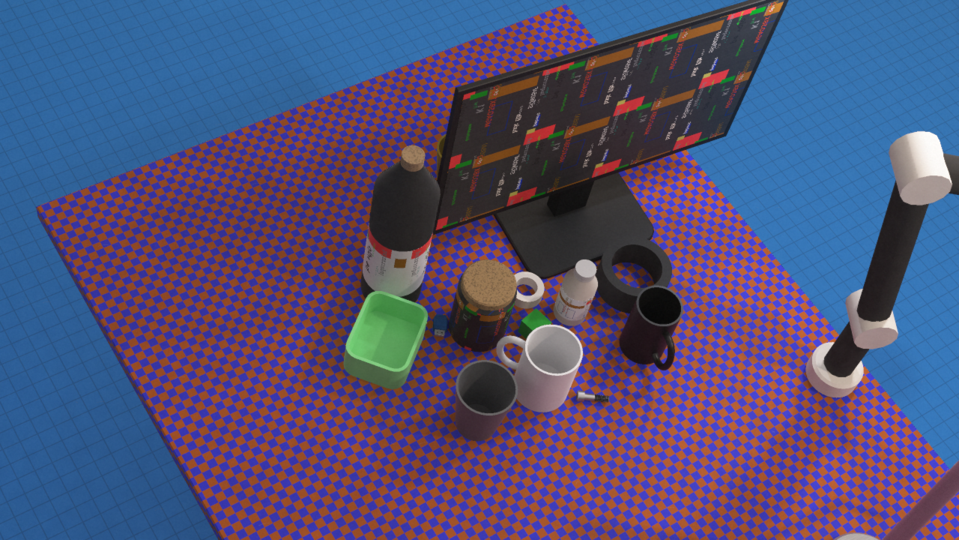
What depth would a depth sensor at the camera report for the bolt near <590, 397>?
About 2.01 m from the camera.

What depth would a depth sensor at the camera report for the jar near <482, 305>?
About 1.93 m from the camera.

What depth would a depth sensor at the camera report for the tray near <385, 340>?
About 2.02 m from the camera.

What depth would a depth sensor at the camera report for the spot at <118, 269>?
About 2.02 m from the camera.

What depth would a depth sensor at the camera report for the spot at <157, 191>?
About 2.10 m from the camera.

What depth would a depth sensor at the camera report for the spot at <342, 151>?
About 2.19 m from the camera.

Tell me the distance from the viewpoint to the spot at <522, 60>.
It's about 2.35 m away.

